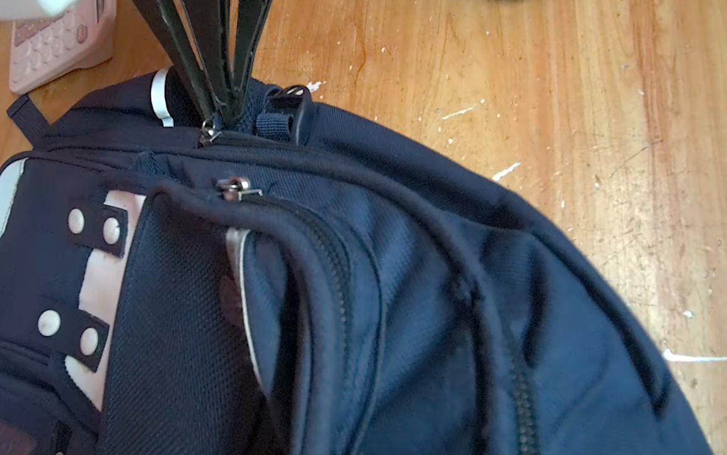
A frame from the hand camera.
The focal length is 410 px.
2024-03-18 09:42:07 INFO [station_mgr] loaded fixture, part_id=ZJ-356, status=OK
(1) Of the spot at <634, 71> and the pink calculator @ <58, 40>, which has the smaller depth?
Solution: spot at <634, 71>
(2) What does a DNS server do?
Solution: It translates domain names into IP addresses.
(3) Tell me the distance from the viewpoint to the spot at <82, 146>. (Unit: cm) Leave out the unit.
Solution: 24.7
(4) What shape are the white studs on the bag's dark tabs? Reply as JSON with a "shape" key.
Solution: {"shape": "round"}
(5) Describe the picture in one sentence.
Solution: A dark navy backpack with zippers and white trim lies on a scuffed wooden surface, with black gripper fingers at its top edge and a pale pink keypad device in the corner.
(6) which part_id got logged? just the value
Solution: ZJ-356
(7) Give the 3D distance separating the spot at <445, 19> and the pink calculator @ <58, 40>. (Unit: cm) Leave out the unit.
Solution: 34.3
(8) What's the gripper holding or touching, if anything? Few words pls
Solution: Apparently a zipper pull on the backpack
